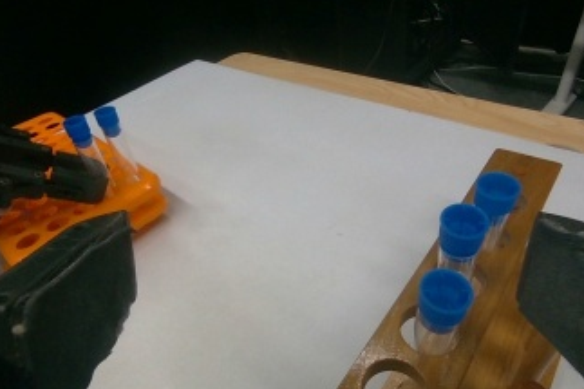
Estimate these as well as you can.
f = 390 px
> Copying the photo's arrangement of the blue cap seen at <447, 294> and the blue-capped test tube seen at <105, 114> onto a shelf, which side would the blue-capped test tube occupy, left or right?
left
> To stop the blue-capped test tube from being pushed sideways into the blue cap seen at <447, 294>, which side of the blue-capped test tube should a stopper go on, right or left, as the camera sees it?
right
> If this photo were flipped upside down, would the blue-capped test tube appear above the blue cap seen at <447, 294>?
no
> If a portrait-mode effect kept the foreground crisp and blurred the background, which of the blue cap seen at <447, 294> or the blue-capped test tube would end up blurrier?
the blue-capped test tube
